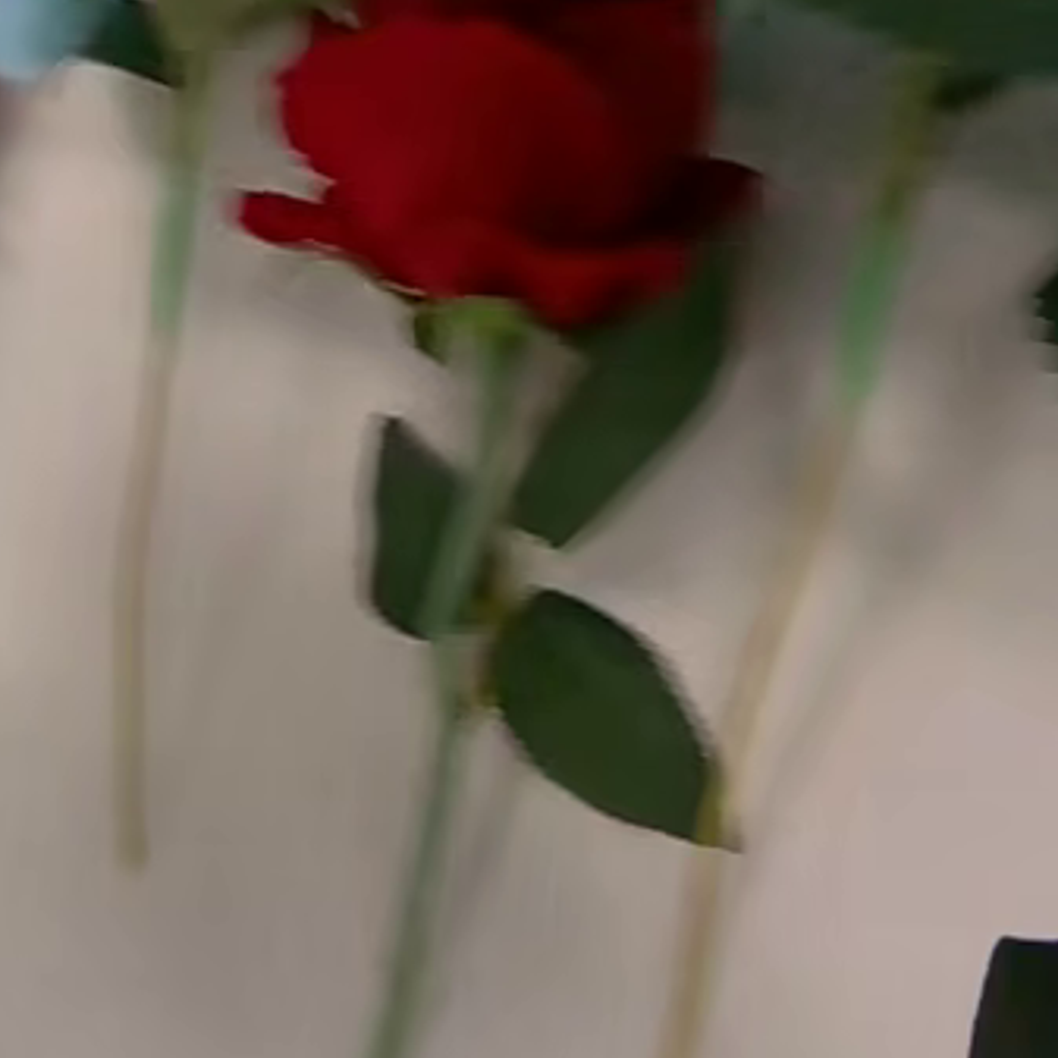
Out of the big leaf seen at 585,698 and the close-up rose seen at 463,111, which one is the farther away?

The big leaf

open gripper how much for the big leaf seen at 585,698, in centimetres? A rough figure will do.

Around 3 cm

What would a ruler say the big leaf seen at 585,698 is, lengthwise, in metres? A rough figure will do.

Around 0.05 m

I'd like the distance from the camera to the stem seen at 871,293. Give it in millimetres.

Around 214 mm

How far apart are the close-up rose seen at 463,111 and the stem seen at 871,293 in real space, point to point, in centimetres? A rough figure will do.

Around 8 cm

